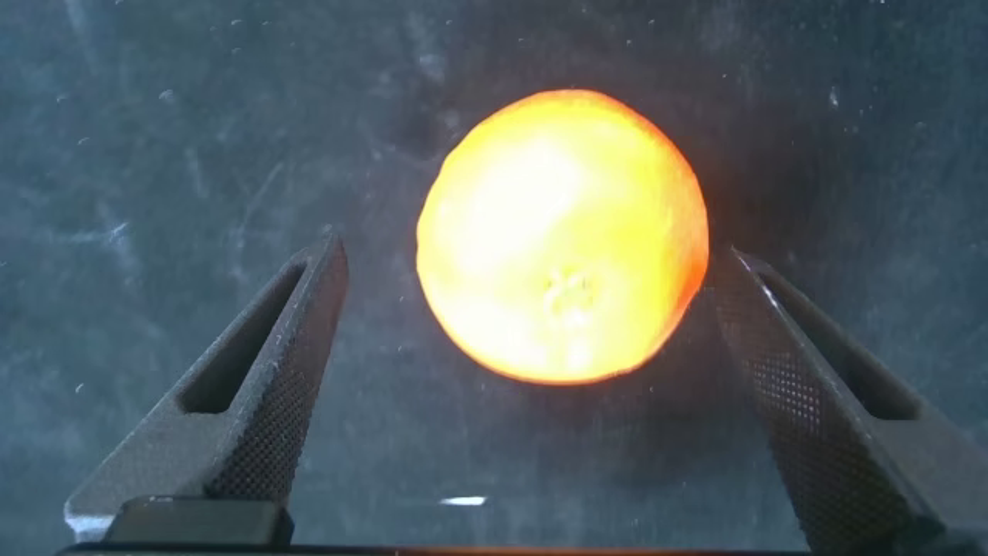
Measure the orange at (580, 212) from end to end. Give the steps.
Actual span ≈ 6.8 cm
Edges: (481, 361), (643, 118)
Apparent span = √((643 − 481)² + (361 − 118)²) = 292 px
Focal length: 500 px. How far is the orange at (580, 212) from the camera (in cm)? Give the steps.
Distance from the camera = focal length × actual span / apparent span = 500 × 6.8 / 292 = 11.6 cm
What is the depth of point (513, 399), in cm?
19.5
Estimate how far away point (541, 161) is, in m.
0.104
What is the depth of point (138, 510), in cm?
6.4
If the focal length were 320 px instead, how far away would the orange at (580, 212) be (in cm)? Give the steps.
Distance from the camera = focal length × actual span / apparent span = 320 × 6.8 / 292 = 7.5 cm
